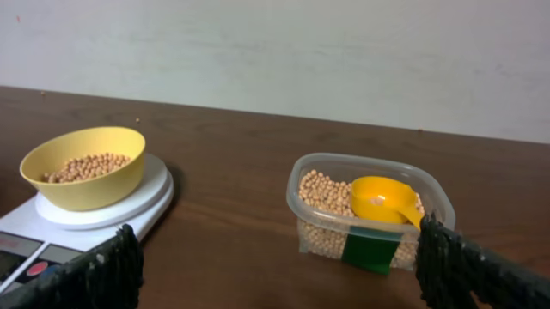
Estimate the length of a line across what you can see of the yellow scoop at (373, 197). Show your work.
True size ~ 6.2 cm
Edges: (351, 193), (414, 205)
Apparent size = sqrt((414 - 351)**2 + (205 - 193)**2) = 64 px
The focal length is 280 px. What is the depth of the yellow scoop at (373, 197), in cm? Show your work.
Depth = focal length * true size / apparent size = 280 * 6.2 / 64 = 27.1 cm
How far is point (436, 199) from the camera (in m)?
0.29
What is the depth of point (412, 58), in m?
0.53
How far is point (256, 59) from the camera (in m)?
0.58
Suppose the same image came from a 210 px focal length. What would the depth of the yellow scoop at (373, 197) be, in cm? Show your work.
Depth = focal length * true size / apparent size = 210 * 6.2 / 64 = 20.3 cm
